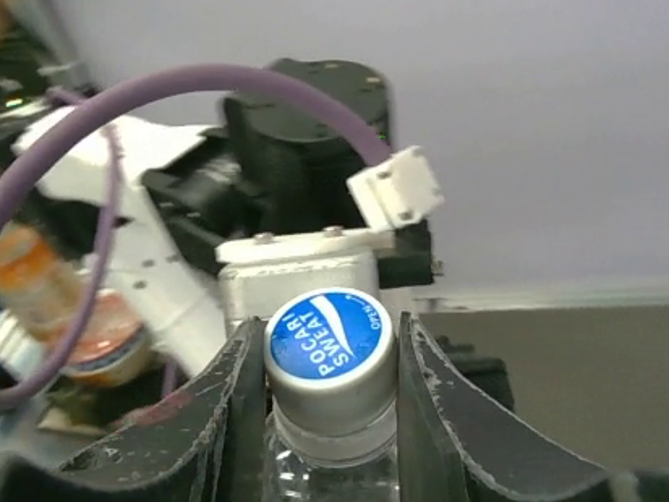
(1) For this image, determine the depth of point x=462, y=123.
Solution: It's roughly 69.7 centimetres from the lens.
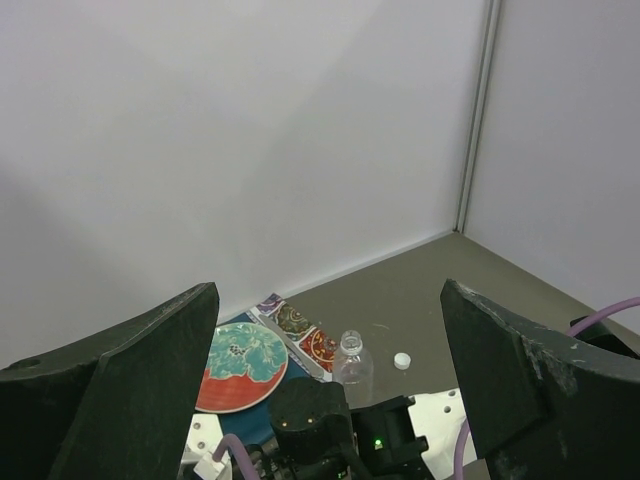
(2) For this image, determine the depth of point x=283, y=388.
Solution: It's roughly 35.7 centimetres from the lens.
